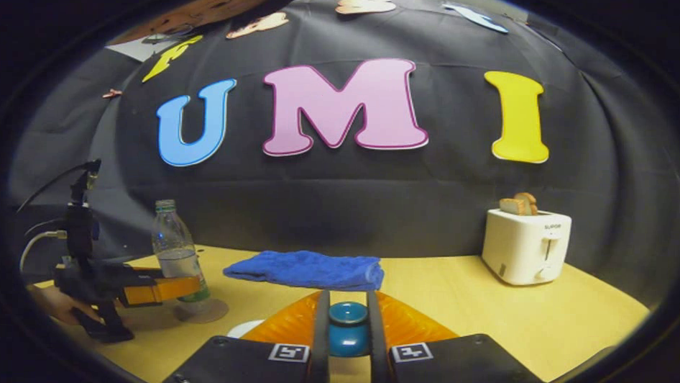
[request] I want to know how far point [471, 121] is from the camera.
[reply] Maybe 46.2 centimeters.
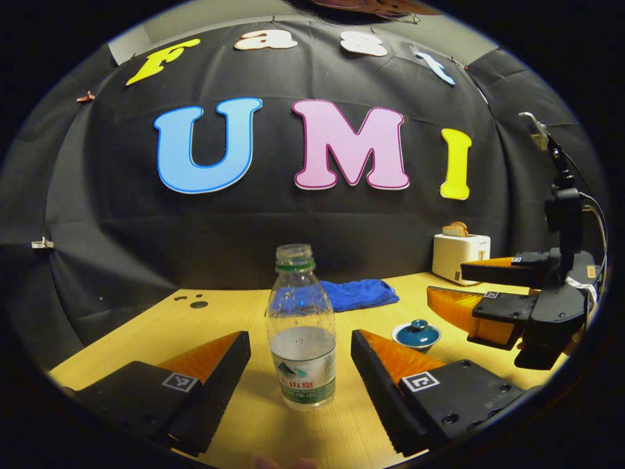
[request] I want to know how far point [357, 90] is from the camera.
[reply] Maybe 49.6 centimeters.
